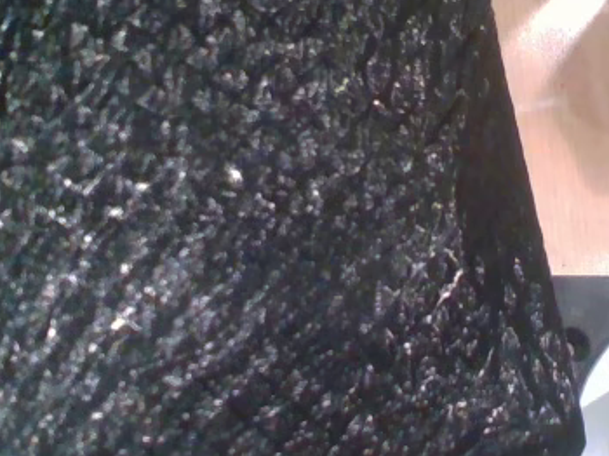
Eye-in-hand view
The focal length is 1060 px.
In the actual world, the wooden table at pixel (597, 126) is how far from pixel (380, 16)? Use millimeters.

about 140 millimeters

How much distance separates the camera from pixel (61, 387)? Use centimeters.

about 22.2 centimeters

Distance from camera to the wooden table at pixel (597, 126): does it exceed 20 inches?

no

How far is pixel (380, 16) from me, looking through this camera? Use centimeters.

about 28.1 centimeters

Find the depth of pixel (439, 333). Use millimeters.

about 243 millimeters

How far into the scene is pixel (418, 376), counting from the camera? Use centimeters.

about 23.8 centimeters

